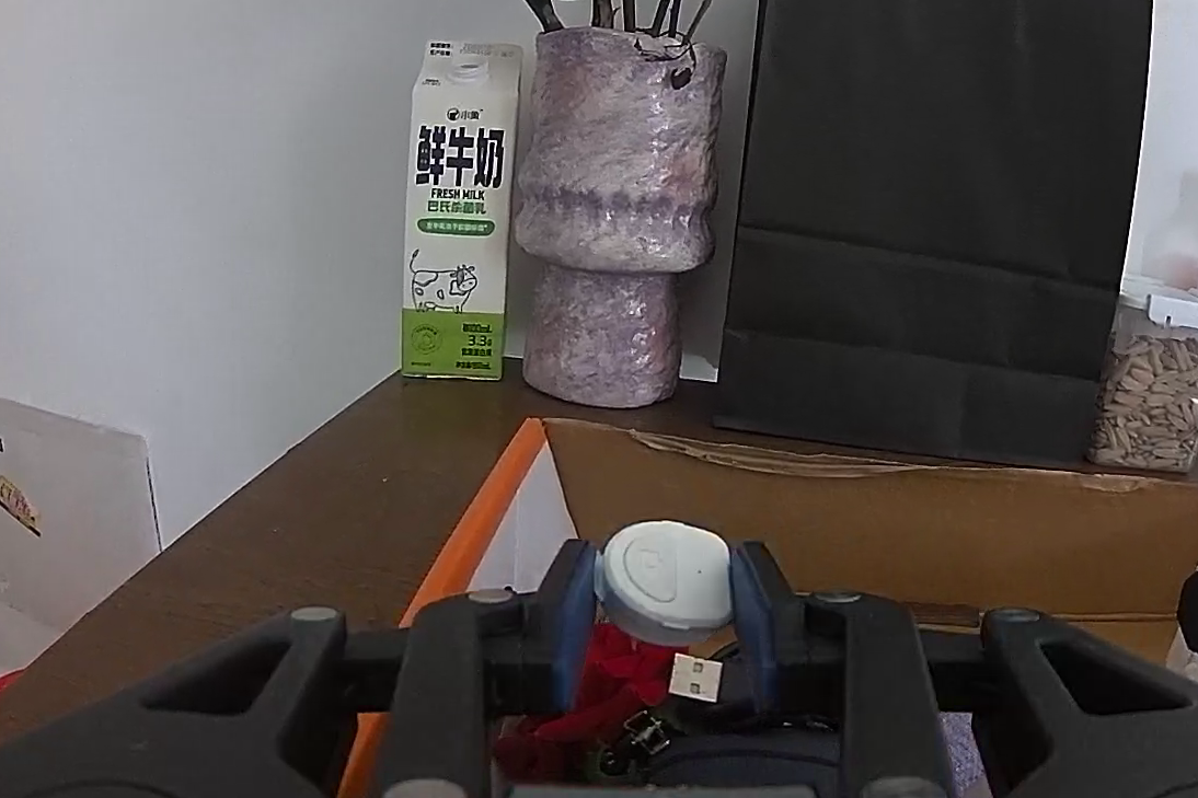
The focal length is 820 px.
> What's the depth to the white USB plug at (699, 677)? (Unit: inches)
7.5 inches.
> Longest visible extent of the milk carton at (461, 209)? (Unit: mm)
233 millimetres.
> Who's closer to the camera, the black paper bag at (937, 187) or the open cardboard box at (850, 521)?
The open cardboard box.
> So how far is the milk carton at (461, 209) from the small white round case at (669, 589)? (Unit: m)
0.434 metres.
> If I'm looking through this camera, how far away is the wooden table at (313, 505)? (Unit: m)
0.367 metres.
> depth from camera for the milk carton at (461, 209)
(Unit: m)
0.526 metres.
